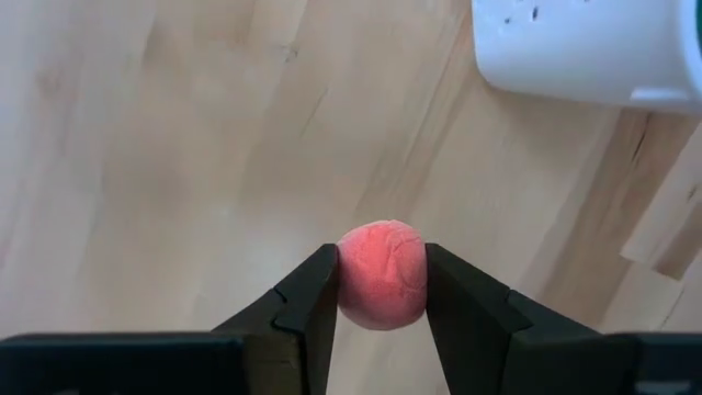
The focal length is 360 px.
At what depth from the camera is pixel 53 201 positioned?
0.418ft

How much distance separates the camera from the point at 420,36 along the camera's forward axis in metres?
0.13

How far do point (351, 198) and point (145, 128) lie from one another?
0.262ft

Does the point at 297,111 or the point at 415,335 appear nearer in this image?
the point at 297,111

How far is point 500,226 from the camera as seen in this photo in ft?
0.52

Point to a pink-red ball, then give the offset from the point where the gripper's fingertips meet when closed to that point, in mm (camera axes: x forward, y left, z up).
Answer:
(381, 270), offset (-15, 3, 1)

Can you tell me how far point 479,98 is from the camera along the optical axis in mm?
143

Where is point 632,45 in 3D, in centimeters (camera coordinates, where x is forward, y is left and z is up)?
(6.3, -5.0, 2.8)

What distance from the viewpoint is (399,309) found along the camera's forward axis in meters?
0.09

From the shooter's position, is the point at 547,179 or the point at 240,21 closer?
the point at 240,21

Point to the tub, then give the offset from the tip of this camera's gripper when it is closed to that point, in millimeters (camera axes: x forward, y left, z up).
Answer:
(581, 49), offset (-33, -39, 52)

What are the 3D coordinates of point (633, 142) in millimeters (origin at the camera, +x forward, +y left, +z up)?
(159, -127, 27)

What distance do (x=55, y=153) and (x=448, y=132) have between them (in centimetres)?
14.5

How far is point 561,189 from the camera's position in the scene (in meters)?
0.16

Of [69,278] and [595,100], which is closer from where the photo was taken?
[595,100]

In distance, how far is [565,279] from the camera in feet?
0.57

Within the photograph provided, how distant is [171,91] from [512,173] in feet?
0.46

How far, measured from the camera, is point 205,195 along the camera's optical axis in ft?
0.44

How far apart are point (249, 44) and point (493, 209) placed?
0.12 m
